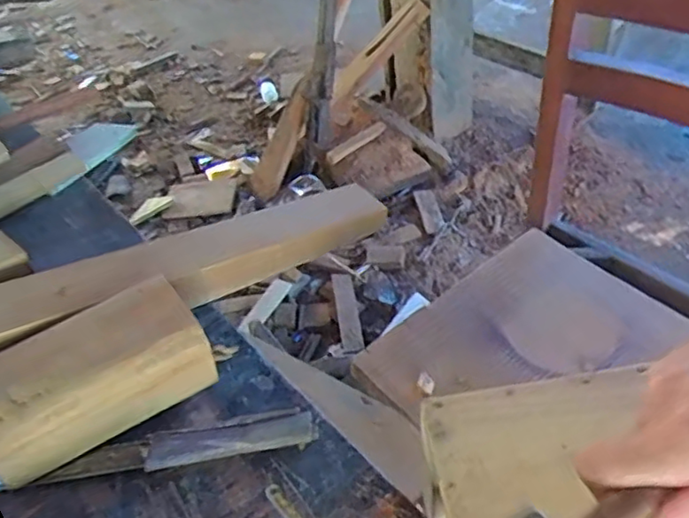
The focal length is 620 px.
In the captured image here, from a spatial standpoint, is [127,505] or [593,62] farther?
[593,62]

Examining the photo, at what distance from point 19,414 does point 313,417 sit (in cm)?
17.3

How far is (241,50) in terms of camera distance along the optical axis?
2.689m

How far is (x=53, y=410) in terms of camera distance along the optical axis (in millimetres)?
354

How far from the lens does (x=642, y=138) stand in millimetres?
1841

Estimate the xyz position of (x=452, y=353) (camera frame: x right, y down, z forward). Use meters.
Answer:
(0.134, 0.117, 0.774)

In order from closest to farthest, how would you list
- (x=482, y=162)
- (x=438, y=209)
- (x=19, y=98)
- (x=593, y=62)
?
(x=593, y=62), (x=438, y=209), (x=482, y=162), (x=19, y=98)

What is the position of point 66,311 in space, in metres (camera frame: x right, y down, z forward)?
(-0.187, 0.035, 0.415)

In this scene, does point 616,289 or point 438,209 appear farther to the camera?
point 438,209

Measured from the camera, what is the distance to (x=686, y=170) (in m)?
1.735

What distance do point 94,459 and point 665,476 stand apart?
310mm

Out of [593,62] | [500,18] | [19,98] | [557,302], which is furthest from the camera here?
[500,18]

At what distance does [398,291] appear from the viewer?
57.48 inches

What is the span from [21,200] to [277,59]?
6.401 feet

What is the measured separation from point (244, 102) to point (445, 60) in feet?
2.467

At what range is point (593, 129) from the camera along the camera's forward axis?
1.902m

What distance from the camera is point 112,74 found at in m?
2.414

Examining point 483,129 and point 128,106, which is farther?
point 128,106

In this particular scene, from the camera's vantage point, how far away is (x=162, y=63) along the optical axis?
247.6cm

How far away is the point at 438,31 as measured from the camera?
66.86 inches

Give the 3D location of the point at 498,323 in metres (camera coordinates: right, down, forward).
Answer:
(0.196, 0.082, 0.801)

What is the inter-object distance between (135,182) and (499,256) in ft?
4.167

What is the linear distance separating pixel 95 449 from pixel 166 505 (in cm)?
5.9
